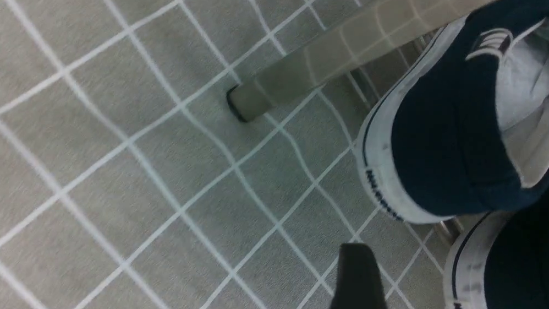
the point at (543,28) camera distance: 26.0 cm
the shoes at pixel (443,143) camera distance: 21.2 cm
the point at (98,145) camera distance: 25.9 cm
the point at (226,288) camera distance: 28.3 cm
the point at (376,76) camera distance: 36.0 cm
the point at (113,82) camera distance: 26.8 cm
